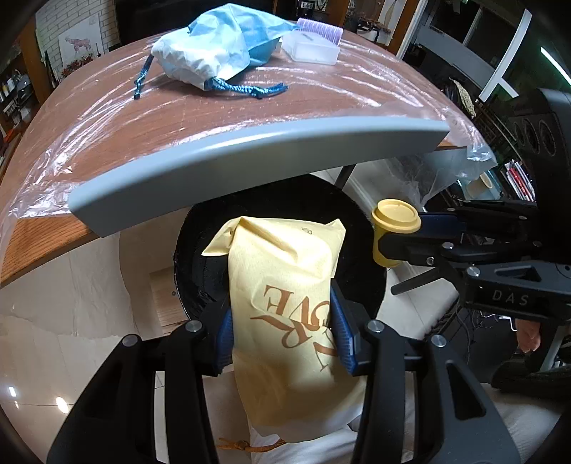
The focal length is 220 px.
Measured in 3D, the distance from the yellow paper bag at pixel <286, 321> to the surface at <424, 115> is 24.4cm.
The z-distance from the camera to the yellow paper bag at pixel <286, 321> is 7.7cm.
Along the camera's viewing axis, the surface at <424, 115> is 17.7cm out.
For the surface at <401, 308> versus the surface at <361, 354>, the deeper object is the surface at <401, 308>.
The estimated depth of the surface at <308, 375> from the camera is 7.0cm.
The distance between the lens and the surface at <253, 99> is 13.6cm.
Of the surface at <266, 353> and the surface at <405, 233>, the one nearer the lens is the surface at <266, 353>.
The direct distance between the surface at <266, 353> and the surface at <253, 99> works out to 15.5cm.
